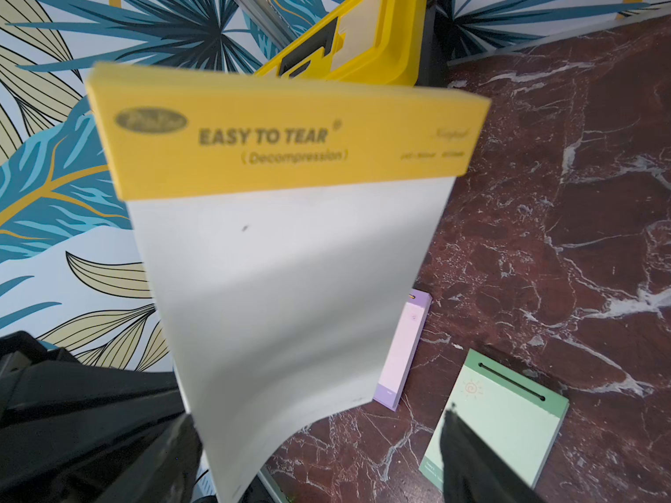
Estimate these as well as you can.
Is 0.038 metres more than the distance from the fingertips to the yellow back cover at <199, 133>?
Nope
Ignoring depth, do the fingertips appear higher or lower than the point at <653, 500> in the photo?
Higher
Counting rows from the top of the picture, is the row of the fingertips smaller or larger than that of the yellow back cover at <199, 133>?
Larger
